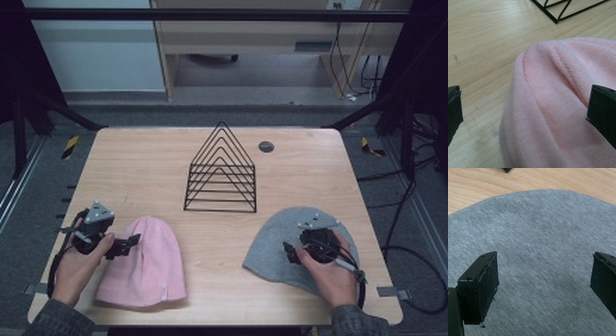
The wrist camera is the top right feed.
**If I'm looking through this camera, how far away is the surface at <496, 142> in mm? No need to be exact. Answer in JSON.**
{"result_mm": 136}

**How far do you reckon the surface at <474, 127> is from the surface at <496, 142> in mm? No need to be exact. Answer in JSON.**
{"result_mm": 26}

**Tell me the distance from the camera to the surface at <475, 33>. Give it in mm. No need to be exact. Answer in JSON.**
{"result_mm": 195}

**Could you estimate how far the surface at <466, 29> is from the camera in mm? No need to be exact. Answer in JSON.**
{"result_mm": 197}

**Report the depth value at the surface at <474, 127>. Give it in mm. No need to be exact. Answer in JSON.**
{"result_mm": 139}

**Give me the direct distance from the surface at <507, 40> to the surface at <554, 16>. Give it in mm. No need to be exact. Answer in JSON.**
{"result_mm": 83}

